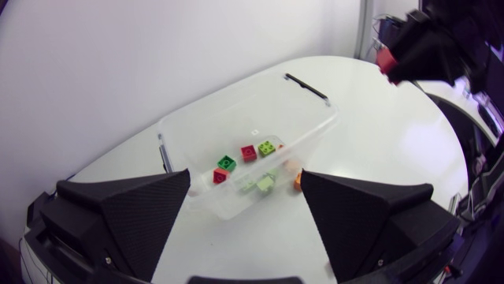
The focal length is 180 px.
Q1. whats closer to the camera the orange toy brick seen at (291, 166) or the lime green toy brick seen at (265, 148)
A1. The orange toy brick.

